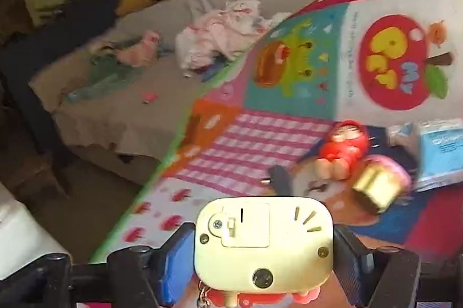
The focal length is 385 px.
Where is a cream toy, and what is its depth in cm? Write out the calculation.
Pixel: (264, 246)
Endpoints: (262, 196), (265, 295)
Span in the image = sqrt((265 - 262)^2 + (295 - 196)^2) = 99 px
Physical span: about 3.5 cm
Depth = focal length * physical span / span in the image = 385 * 3.5 / 99 = 13.6 cm
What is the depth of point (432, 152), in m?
0.366
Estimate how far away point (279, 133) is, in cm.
61.0
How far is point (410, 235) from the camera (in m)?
0.340
